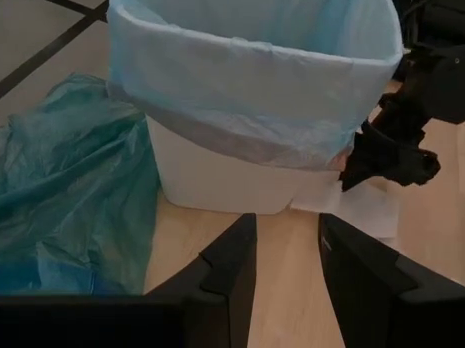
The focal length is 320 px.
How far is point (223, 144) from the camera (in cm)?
26.8
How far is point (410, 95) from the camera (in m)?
0.337
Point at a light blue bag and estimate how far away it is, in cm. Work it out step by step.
Pixel: (255, 67)
Edge pixels: (110, 79), (389, 79)
Size in the image = 389 − 110 = 279 px
Actual size ≈ 20.1 cm
Distance = focal length × actual size ÷ size in the image = 320 × 20.1 ÷ 279 = 23.1 cm
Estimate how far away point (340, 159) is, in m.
0.281
